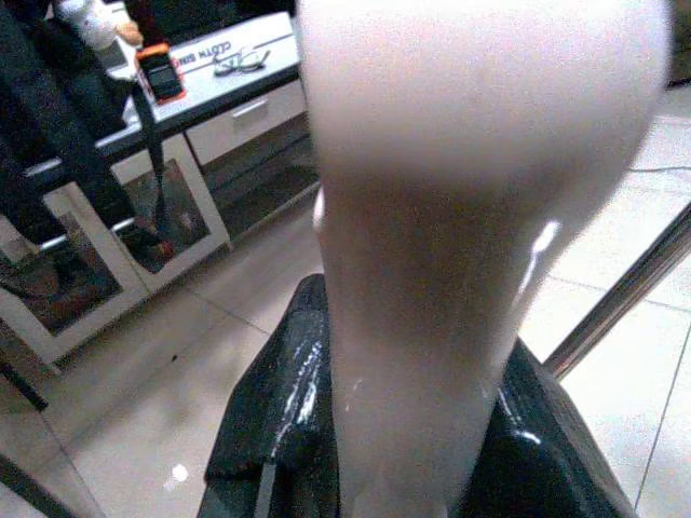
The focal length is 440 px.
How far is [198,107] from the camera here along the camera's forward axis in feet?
2.228

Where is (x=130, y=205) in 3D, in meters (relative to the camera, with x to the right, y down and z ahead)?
(-0.281, -0.070, 0.566)

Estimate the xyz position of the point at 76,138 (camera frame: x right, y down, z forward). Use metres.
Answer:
(-0.311, -0.139, 0.502)

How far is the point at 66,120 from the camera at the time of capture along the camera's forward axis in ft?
1.617

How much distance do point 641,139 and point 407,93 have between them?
0.088 feet

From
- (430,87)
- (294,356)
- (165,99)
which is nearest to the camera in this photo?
(430,87)

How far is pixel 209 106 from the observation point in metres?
0.691

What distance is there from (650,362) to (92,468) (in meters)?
1.137

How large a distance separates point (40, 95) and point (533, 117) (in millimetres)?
578

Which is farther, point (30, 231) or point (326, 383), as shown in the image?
point (30, 231)

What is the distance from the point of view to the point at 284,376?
61 millimetres

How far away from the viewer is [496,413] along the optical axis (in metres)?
0.057

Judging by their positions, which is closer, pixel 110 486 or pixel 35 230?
pixel 35 230

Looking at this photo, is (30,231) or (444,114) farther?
(30,231)

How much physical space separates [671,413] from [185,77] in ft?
3.548

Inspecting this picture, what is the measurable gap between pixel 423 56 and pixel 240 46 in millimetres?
1083

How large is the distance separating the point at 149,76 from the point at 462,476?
0.799m

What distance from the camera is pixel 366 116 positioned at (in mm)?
45

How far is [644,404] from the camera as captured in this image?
0.771 meters

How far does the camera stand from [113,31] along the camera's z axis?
0.621m

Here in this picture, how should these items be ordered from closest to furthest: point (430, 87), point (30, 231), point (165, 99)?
1. point (430, 87)
2. point (30, 231)
3. point (165, 99)

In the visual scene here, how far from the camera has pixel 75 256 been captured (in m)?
0.549

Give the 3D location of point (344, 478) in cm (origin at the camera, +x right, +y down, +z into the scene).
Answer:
(-0.1, 3.0, 6.1)
